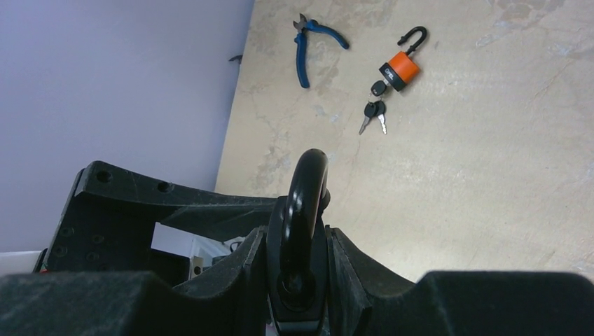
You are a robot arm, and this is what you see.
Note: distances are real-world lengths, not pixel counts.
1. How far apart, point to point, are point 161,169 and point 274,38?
The distance is about 39.3 centimetres.
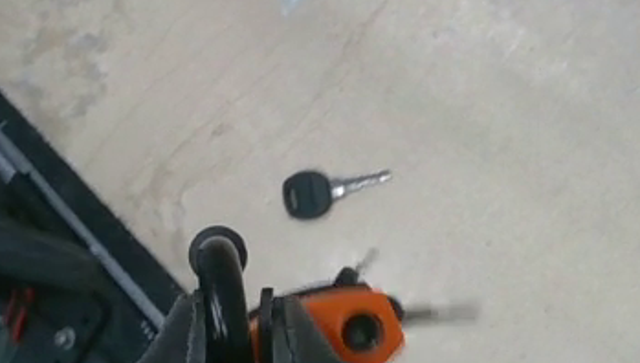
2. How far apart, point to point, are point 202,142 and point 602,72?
The distance is about 22.9 centimetres.
